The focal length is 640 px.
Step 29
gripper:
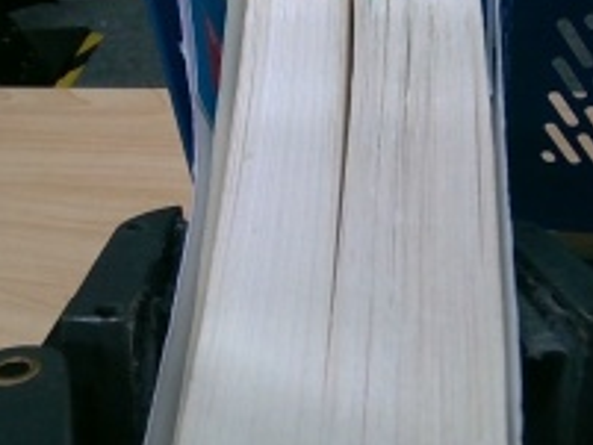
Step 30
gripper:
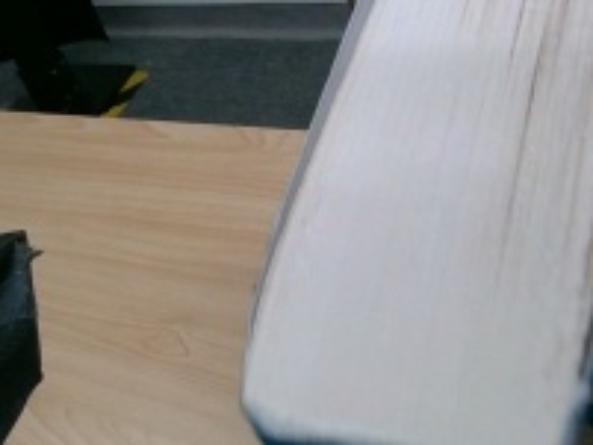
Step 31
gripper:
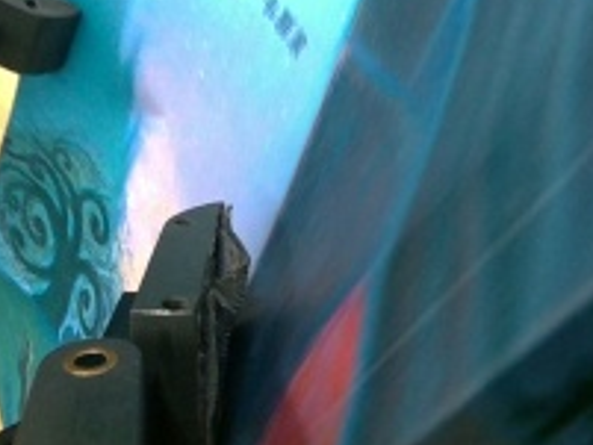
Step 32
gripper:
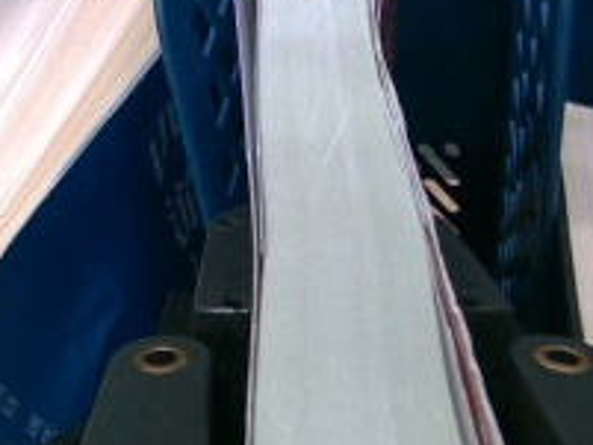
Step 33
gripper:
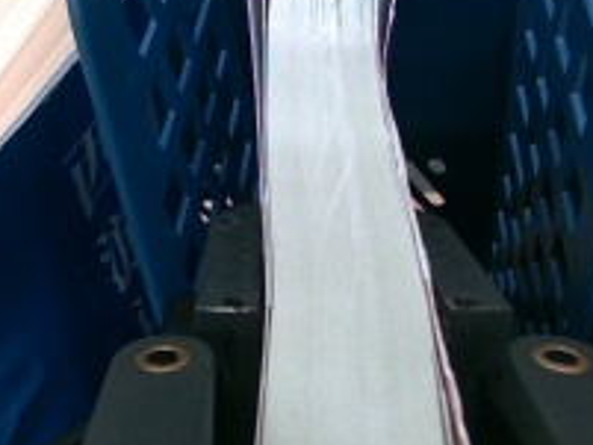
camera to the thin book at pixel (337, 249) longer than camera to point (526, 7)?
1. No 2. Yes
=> 1. No
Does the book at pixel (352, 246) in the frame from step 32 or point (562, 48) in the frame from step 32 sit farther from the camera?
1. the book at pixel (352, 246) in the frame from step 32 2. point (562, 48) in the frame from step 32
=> 2. point (562, 48) in the frame from step 32
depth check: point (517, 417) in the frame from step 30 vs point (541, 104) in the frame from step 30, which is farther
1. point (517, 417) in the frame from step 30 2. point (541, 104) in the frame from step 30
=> 2. point (541, 104) in the frame from step 30
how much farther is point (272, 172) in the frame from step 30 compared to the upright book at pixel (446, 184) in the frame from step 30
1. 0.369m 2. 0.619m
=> 1. 0.369m
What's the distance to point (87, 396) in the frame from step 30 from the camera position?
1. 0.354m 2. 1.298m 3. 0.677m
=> 1. 0.354m
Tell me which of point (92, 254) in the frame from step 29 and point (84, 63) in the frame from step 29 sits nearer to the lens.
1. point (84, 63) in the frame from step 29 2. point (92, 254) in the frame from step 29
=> 2. point (92, 254) in the frame from step 29
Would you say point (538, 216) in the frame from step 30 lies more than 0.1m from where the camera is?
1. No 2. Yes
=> 1. No
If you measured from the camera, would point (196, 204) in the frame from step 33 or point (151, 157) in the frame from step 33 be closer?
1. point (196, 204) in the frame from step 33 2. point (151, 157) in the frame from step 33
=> 2. point (151, 157) in the frame from step 33
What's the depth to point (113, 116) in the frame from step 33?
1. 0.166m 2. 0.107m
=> 2. 0.107m
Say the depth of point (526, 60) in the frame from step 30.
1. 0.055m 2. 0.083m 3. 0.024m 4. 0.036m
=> 2. 0.083m
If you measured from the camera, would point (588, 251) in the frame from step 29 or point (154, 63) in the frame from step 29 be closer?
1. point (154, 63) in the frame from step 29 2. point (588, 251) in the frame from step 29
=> 2. point (588, 251) in the frame from step 29
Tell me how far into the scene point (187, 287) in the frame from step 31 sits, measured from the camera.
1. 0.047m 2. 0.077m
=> 2. 0.077m
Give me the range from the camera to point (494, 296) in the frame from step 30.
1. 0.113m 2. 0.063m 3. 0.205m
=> 2. 0.063m
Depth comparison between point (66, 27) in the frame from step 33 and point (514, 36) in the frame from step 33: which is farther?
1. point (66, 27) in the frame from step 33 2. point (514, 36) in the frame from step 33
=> 2. point (514, 36) in the frame from step 33
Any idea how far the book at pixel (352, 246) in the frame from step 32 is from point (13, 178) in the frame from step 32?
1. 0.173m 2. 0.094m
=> 2. 0.094m
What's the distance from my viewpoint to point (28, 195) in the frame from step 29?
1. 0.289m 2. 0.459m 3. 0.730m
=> 2. 0.459m
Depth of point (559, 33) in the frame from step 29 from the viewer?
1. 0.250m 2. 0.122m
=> 1. 0.250m
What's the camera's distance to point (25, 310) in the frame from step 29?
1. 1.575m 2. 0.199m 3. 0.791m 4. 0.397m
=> 4. 0.397m
